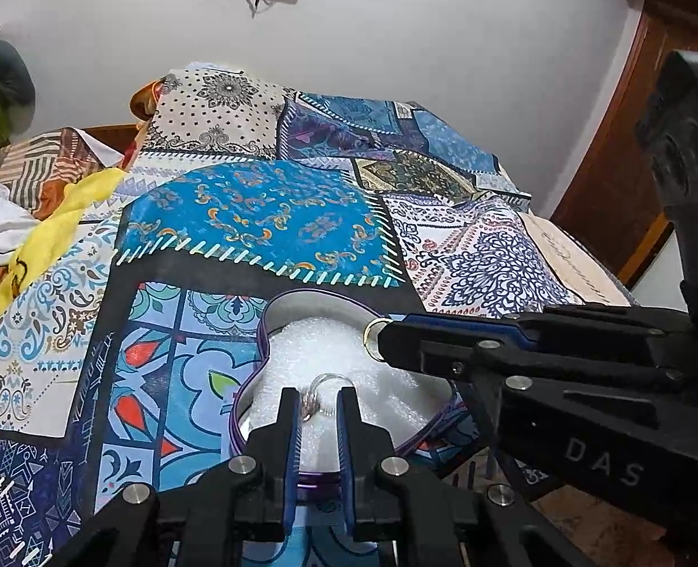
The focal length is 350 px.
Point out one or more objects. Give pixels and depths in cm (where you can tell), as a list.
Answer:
- silver ring (321,394)
- white foam (321,349): 17.1 cm
- purple-rimmed heart-shaped box (264,337): 15.2 cm

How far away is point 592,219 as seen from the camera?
1702 mm

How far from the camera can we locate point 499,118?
1.601m

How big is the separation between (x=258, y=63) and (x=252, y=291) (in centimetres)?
135.9

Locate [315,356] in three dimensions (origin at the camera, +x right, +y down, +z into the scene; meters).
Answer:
(-0.016, 0.036, 0.168)

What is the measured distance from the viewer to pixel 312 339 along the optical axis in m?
0.176

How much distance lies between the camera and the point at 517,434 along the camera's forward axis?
6.3cm

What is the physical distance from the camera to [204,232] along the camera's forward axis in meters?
0.224

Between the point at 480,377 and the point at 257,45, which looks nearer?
the point at 480,377

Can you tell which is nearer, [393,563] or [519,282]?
[393,563]

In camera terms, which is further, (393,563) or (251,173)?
(251,173)

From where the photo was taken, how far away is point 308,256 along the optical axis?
262mm

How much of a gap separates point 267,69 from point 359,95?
1.368 ft

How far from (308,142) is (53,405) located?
0.583 m

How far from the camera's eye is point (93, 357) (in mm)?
154

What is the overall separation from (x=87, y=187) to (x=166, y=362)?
39.4 centimetres

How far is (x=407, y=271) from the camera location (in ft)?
0.940

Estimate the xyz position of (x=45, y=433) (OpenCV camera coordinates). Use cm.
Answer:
(-17.2, 8.2, 12.7)
